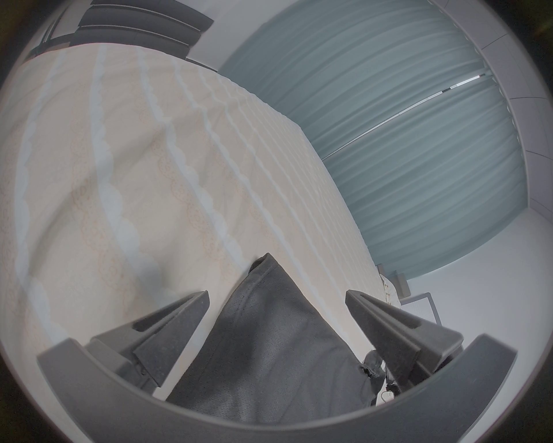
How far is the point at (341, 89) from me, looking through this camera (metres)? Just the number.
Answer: 0.957
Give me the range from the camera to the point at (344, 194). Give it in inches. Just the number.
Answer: 51.2
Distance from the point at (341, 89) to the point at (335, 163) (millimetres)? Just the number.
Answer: 676
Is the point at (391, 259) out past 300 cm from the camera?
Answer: No
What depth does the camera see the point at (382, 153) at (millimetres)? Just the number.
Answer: 1037
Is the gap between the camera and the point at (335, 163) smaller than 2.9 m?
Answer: Yes
